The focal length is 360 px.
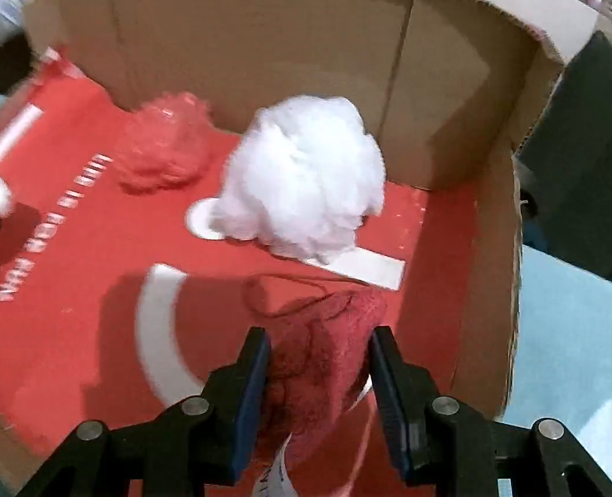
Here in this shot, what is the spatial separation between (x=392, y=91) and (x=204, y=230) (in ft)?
0.457

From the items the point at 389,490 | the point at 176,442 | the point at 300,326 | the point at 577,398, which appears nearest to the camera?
the point at 176,442

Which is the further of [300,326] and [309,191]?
[309,191]

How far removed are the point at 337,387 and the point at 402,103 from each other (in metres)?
0.163

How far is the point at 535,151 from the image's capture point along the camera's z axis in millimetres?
928

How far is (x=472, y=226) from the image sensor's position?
18.8 centimetres

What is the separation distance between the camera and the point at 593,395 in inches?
6.52

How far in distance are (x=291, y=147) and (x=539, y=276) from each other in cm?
19.1

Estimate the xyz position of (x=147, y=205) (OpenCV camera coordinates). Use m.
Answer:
(-0.106, -0.029, 0.222)

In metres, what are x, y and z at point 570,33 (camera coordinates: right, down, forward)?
(0.723, -0.595, 0.650)

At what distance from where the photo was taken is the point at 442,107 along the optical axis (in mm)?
184

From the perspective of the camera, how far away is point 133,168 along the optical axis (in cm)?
19.7

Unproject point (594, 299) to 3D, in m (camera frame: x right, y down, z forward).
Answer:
(0.218, 0.039, 0.205)

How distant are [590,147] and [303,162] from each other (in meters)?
0.810

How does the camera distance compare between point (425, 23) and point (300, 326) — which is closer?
point (300, 326)

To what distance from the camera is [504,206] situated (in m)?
0.151

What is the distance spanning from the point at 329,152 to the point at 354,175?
0.054ft

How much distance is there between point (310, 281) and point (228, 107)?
0.458 feet

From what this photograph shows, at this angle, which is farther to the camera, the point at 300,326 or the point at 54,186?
the point at 54,186

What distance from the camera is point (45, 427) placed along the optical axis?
0.138 m

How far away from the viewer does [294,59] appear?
0.634 feet

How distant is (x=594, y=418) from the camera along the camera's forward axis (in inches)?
6.19

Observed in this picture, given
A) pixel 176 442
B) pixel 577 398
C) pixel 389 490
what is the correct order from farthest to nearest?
pixel 577 398 → pixel 389 490 → pixel 176 442
